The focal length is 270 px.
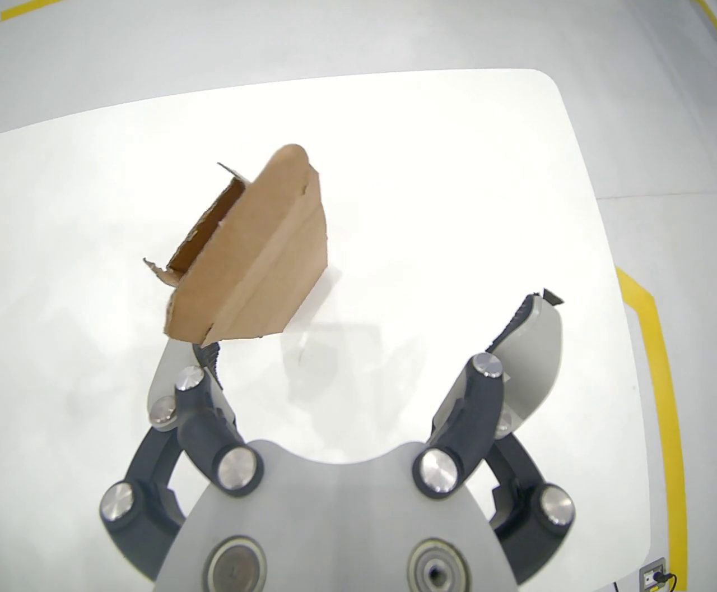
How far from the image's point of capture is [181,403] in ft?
0.254

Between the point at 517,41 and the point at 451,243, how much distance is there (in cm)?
146.9

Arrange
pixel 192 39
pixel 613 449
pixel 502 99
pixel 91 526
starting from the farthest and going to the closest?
pixel 192 39
pixel 502 99
pixel 613 449
pixel 91 526

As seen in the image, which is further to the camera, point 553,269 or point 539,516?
point 553,269

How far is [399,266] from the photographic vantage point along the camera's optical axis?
268mm

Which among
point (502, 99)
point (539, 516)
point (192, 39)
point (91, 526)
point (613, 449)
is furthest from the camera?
point (192, 39)

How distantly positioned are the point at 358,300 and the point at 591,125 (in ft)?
4.741

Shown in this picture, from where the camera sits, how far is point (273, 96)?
0.937ft

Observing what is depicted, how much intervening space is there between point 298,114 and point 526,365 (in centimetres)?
31.4

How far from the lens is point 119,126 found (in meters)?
0.274

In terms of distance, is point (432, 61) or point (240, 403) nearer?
point (240, 403)

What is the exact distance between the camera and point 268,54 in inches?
39.75

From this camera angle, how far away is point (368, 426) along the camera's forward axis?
0.808 feet

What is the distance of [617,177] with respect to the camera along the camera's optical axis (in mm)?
978

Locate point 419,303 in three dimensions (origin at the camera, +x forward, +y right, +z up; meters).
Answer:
(0.263, 0.071, -0.017)

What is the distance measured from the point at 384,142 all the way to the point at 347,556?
1.043ft

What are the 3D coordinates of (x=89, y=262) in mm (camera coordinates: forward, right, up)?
(255, -255, 24)

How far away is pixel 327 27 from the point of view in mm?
1041

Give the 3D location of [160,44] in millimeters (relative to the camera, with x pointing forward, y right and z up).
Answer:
(1001, -755, 992)

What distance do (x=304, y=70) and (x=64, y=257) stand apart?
3.643ft

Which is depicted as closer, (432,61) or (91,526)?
(91,526)

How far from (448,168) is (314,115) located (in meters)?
0.157

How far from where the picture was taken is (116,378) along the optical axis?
9.56 inches
